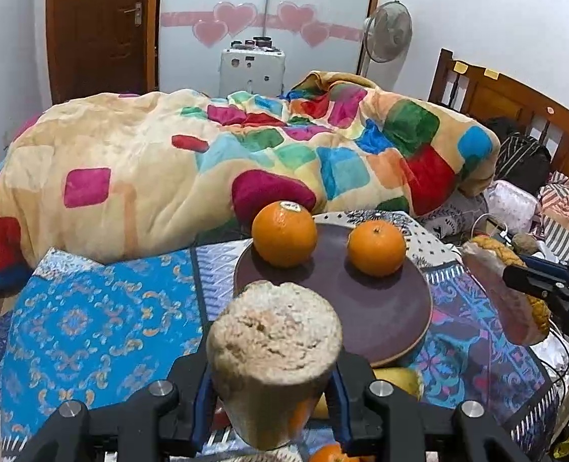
Input: The surface at [360, 55] from the surface at [234, 65], distance?
Output: approximately 1.02 meters
Input: I need the actual distance from the surface at [370, 56] to the surface at [275, 18], not the on-screen one.
Output: approximately 0.67 meters
Input: Find the distance between the surface at [275, 18] and the camera.
Output: approximately 1.70 meters
Input: Determine whether the surface at [370, 56] is positioned farther from the camera than the surface at [168, 290].
Output: yes
Input: Check whether the distance from the camera to the surface at [91, 385] is below 0.34 meters.
Output: yes
Input: How far into the scene is the surface at [360, 55], counting from the camera?
Output: approximately 1.98 meters
Input: What depth does the camera see the surface at [379, 36] at?
Output: approximately 1.47 meters
